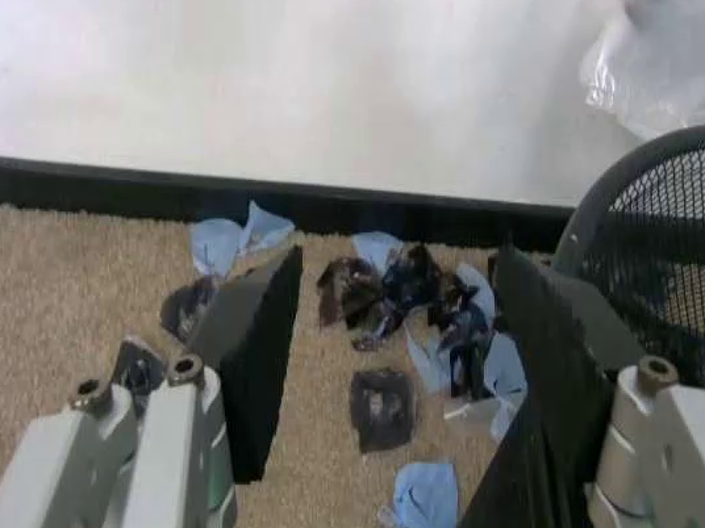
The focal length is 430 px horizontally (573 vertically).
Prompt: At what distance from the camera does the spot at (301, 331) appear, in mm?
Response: Approx. 418 mm.

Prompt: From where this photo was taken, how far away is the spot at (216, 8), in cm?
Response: Approx. 32.6 cm.

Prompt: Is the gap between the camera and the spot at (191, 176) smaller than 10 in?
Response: No.

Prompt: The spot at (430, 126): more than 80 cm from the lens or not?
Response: No.

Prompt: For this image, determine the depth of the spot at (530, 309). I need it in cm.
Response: Approx. 11.3 cm.

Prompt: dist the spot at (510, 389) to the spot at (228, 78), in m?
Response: Approx. 0.316 m.

